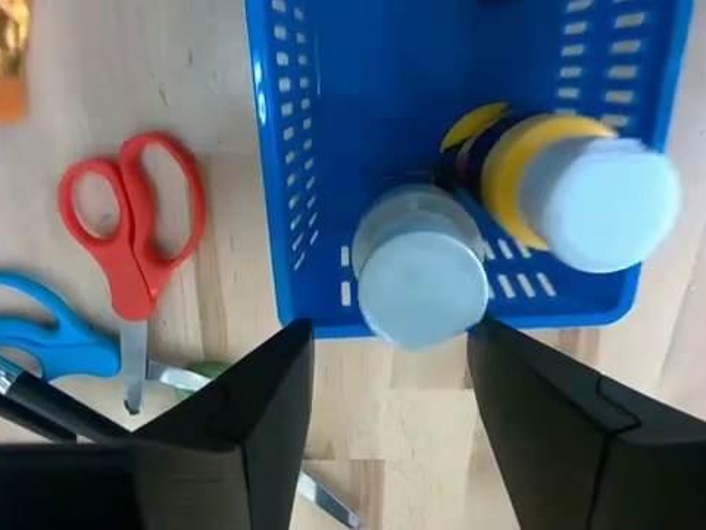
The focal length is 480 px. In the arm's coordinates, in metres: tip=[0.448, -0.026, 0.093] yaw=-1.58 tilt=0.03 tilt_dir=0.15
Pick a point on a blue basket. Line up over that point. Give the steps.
Blue basket: at (274, 177)
Where the gripper would land: (385, 230)
Error right in the image ≈ -0.034 m
Error up in the image ≈ 0.032 m
Image right, in the arm's axes = (cos(yaw), sin(yaw)) = (cos(-1.58), sin(-1.58)) = (-0.009, -1.000)
Image up, in the arm's axes = (-sin(yaw), cos(yaw)) = (1.000, -0.009)
Move = error right * image right + error up * image up = -0.034 * (-0.009, -1.000) + 0.032 * (1.000, -0.009) = (0.032, 0.034) m
New position = tip + move = (0.448, -0.026) + (0.032, 0.034) = (0.480, 0.008) m
Length of the move = sqrt(0.032^2 + 0.034^2) = 0.047 m
Lined up before the move (within 0.02 m)? 0.047 >= 0.02, so no
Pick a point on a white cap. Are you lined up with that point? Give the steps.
White cap: at (580, 193)
Where the gripper would land: (385, 230)
Error right in the image ≈ 0.034 m
Error up in the image ≈ 0.035 m
Image right, in the arm's axes = (cos(yaw), sin(yaw)) = (cos(-1.58), sin(-1.58)) = (-0.009, -1.000)
Image up, in the arm's axes = (-sin(yaw), cos(yaw)) = (1.000, -0.009)
Move = error right * image right + error up * image up = 0.034 * (-0.009, -1.000) + 0.035 * (1.000, -0.009) = (0.035, -0.034) m
New position = tip + move = (0.448, -0.026) + (0.035, -0.034) = (0.483, -0.060) m
Length of the move = sqrt(0.035^2 + (-0.034)^2) = 0.049 m
Lined up (within 0.02 m)? 0.049 >= 0.02, so no
